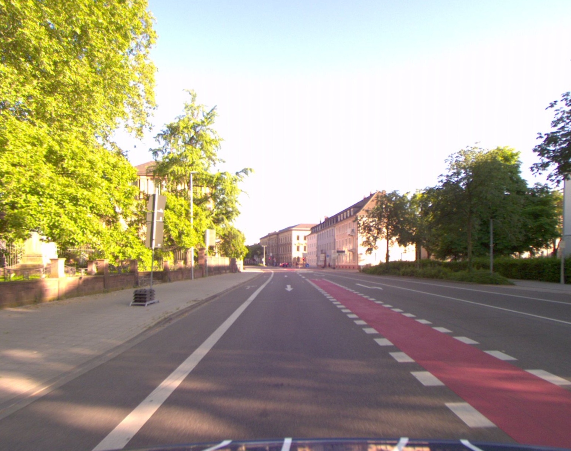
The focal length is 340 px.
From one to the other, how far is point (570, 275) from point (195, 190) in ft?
136

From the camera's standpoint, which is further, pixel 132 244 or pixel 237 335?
pixel 132 244

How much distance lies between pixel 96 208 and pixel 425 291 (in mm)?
14836

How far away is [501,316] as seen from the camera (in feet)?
30.6

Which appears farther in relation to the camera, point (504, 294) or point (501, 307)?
point (504, 294)

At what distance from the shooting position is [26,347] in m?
6.48

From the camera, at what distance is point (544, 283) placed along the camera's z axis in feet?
76.0

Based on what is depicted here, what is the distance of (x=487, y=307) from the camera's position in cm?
1098

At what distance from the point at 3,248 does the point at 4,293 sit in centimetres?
359

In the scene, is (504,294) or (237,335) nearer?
(237,335)

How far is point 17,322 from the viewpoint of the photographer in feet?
27.9

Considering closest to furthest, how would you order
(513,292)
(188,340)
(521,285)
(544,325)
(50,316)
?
(188,340) < (544,325) < (50,316) < (513,292) < (521,285)

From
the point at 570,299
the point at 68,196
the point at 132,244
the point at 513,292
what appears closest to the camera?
the point at 68,196

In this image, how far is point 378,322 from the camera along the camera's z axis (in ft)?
28.3

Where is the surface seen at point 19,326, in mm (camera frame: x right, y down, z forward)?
(-6401, 2441, 8093)

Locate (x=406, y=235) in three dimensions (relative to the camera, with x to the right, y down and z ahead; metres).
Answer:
(13.28, 1.25, 37.76)

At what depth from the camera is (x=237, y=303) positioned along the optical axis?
44.3ft

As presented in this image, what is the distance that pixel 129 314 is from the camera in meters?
10.0

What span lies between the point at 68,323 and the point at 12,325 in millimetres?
1141

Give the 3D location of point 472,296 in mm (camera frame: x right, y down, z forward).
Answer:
(8106, 3110, 14525)

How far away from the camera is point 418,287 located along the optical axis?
20025 mm

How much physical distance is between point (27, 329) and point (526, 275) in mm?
30618

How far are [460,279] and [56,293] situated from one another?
24.5 metres
